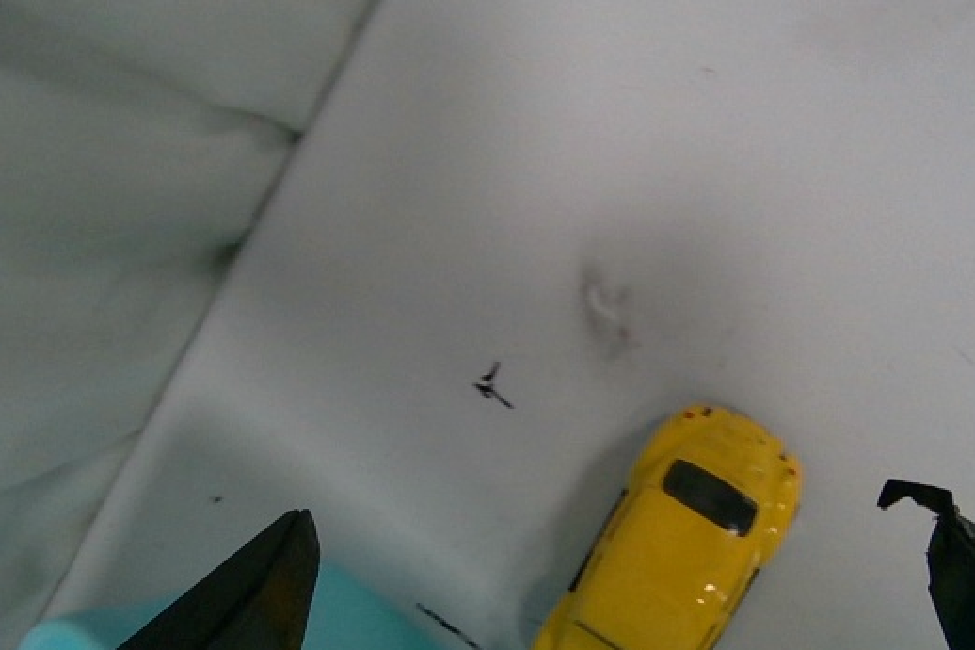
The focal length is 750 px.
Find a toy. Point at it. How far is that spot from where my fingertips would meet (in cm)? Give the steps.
Where the fingertips would meet: at (605, 516), depth ~ 10.2 cm
Toy: at (671, 601), depth ~ 19.3 cm
Ahead = object depth - fingertip depth = 19.3 - 10.2 = 9.1 cm
Right of the fingertips ~ 2.5 cm
Down from the fingertips ~ 4.1 cm
Distance = sqrt(ahead**2 + right**2 + down**2) = sqrt(9.1**2 + 2.5**2 + 4.1**2) = 10.3 cm
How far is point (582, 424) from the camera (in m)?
0.24
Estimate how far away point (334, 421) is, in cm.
26.7
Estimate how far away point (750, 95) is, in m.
0.23
